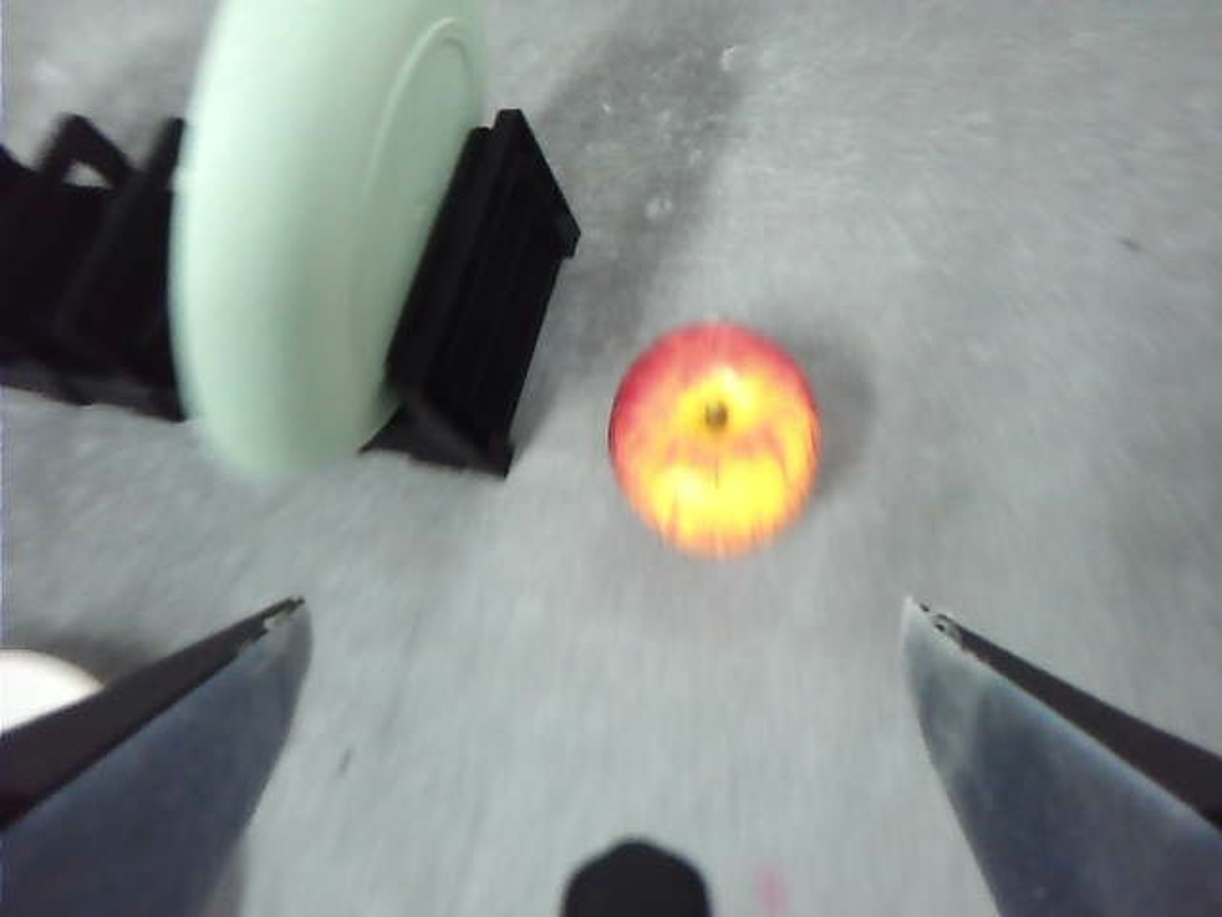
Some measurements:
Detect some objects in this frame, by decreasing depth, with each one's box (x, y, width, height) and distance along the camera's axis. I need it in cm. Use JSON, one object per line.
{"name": "white round object", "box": [0, 650, 101, 82], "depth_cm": 34.2}
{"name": "red and yellow apple", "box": [609, 323, 212, 233], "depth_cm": 27.0}
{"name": "white round object", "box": [170, 0, 317, 474], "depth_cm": 20.5}

